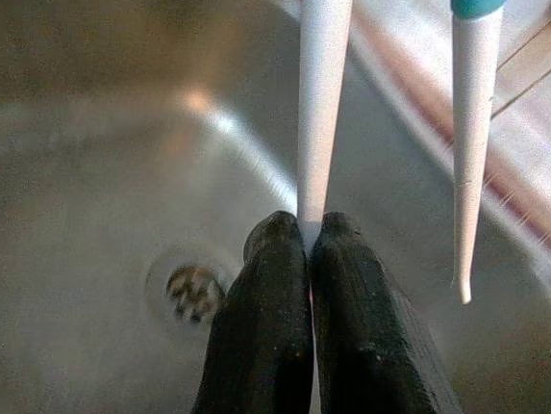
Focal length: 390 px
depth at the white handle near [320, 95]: 0.077 metres
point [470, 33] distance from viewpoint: 0.074 metres
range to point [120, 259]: 0.286 metres
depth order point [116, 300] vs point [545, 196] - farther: Point [545, 196]
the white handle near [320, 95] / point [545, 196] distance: 0.343 metres
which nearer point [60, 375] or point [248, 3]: Point [60, 375]
